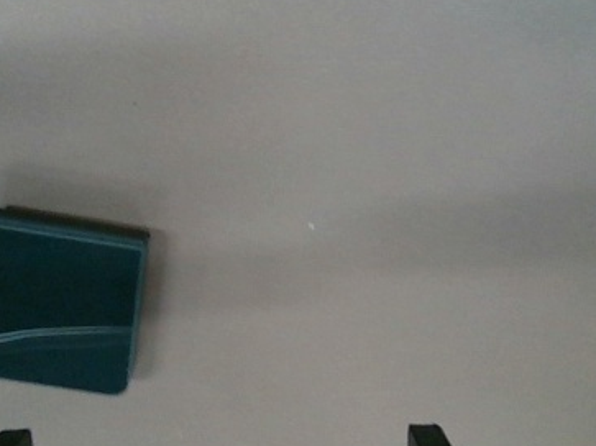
Q1. distance from camera to the spot at (453, 184)?
A1. Roughly 287 mm

Q2. Say which is nearer to the lens: the spot at (283, 136) or the spot at (194, 409).
A2. The spot at (283, 136)

Q3. Length of the straight line joining the spot at (526, 335) and the spot at (426, 79)?
A3. Roughly 137 mm

Q4. Which would the camera see as farther away: the spot at (526, 335) or the spot at (403, 45)?
A4. The spot at (526, 335)

